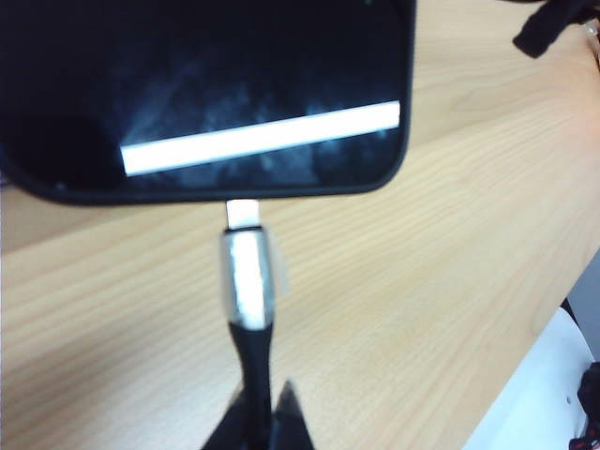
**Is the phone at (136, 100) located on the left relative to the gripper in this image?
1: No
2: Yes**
2

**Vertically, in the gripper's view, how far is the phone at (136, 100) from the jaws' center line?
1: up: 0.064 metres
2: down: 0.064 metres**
1

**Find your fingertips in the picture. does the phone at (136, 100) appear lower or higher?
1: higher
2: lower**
1

